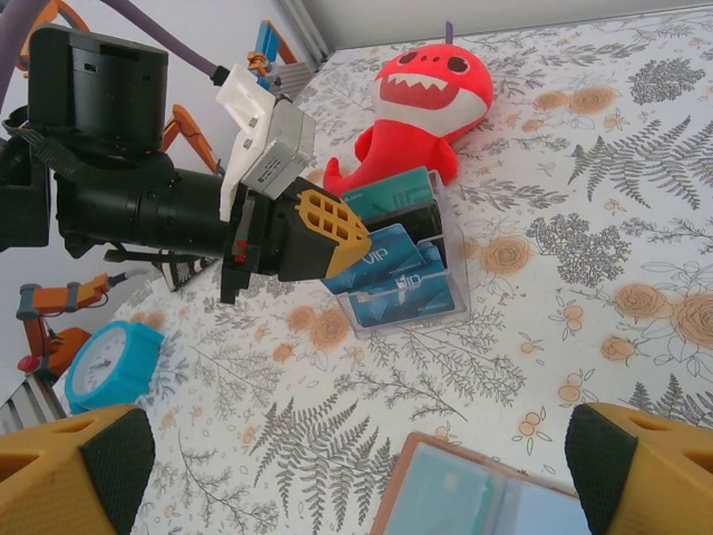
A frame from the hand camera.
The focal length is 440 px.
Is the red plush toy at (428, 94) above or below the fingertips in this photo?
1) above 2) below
1)
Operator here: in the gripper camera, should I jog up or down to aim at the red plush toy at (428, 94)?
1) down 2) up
2)
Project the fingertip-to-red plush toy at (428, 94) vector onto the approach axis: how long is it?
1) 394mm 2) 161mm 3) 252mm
1)
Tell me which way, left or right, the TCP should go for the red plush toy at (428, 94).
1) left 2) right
2)
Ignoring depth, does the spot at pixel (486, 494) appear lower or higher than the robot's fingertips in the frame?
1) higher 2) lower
2)
